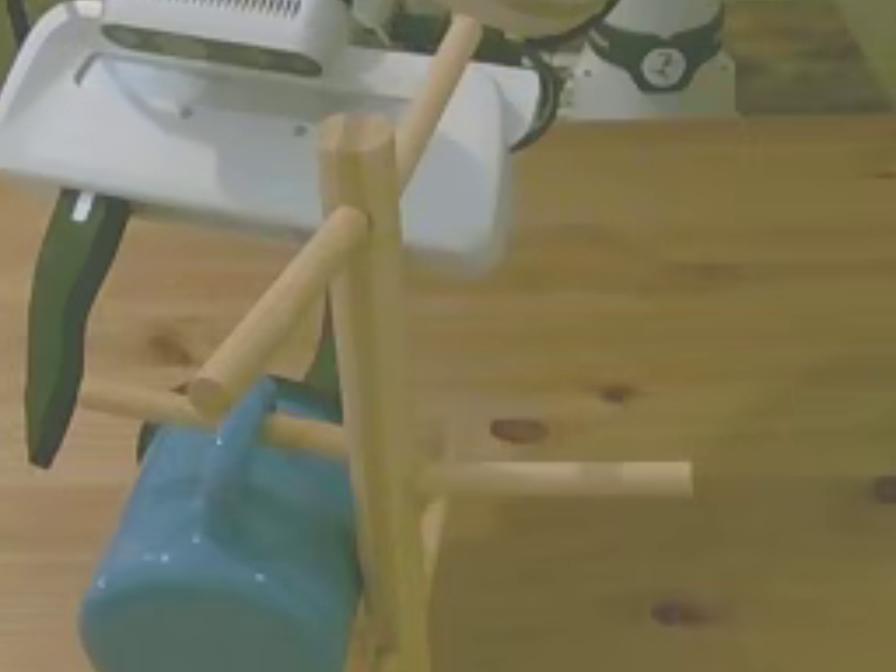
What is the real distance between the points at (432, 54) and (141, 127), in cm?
11.1
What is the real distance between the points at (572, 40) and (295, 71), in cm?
13.3
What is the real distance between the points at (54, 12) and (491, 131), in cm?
17.6
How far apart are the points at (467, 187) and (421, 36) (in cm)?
7.3
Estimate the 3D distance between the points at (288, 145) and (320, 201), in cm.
2.5
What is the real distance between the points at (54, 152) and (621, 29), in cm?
23.3
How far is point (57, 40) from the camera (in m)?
0.52
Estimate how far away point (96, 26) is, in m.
0.53
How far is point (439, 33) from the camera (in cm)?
52.0
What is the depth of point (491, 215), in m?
0.48
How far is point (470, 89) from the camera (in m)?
0.49
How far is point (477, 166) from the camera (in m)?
0.48
